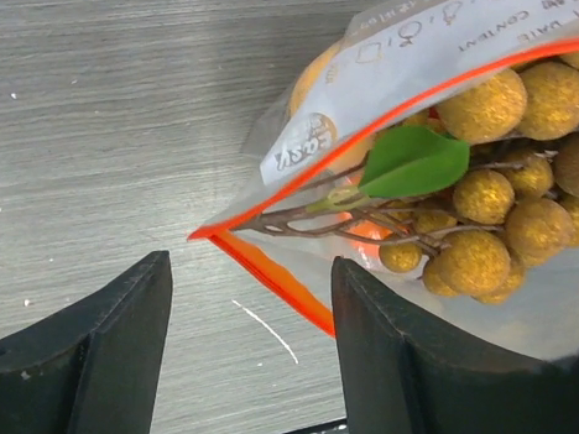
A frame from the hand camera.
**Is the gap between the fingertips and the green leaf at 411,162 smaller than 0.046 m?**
Nope

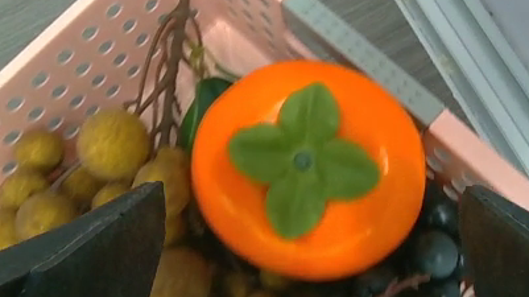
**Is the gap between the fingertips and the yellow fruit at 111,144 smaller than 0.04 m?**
Nope

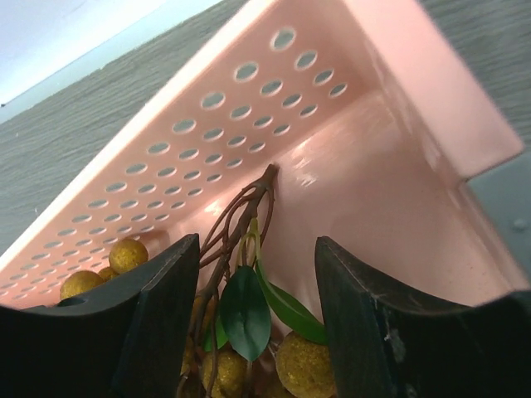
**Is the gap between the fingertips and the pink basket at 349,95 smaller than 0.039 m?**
Nope

